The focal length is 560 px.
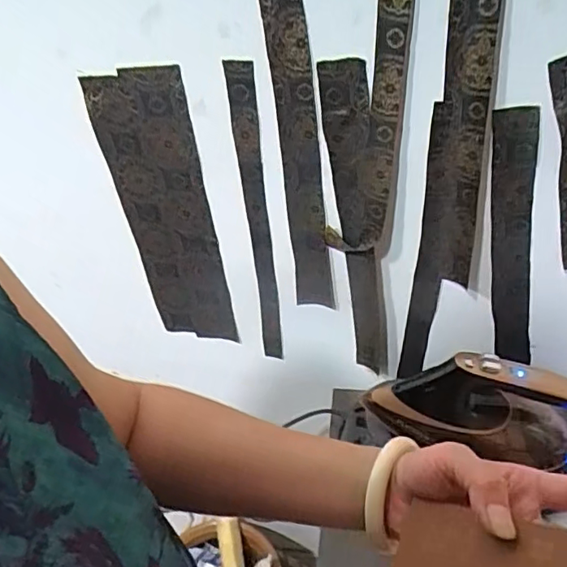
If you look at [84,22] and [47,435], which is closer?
[47,435]

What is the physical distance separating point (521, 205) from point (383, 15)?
249 millimetres

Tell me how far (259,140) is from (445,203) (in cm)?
21.6

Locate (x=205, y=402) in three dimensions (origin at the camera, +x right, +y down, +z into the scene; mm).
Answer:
(-63, 95, 451)

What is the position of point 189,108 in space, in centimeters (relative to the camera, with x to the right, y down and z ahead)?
(-10.1, -18.9, 61.0)

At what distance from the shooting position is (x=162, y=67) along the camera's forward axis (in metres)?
0.587

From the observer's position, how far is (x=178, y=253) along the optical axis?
0.747 meters

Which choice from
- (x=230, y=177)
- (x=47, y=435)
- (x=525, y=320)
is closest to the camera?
(x=47, y=435)

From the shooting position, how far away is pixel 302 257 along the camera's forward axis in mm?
714

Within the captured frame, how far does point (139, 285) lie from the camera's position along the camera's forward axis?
0.797 m

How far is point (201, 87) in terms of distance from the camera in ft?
1.943

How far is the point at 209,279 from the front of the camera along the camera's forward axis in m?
0.769

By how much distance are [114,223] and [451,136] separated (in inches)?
16.92

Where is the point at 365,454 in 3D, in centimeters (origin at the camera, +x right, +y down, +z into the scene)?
(6.0, 12.5, 41.2)

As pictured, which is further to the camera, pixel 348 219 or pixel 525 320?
pixel 525 320

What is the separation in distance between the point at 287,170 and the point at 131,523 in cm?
45.5

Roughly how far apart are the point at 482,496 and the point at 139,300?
0.598 m

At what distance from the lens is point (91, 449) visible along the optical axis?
0.255m

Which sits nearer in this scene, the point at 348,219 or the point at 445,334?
the point at 348,219

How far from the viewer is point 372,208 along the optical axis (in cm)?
63.2

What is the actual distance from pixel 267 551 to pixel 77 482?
1.007 m

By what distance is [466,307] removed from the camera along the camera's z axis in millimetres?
716

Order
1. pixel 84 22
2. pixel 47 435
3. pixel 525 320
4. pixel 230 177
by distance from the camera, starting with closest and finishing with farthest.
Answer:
1. pixel 47 435
2. pixel 84 22
3. pixel 230 177
4. pixel 525 320
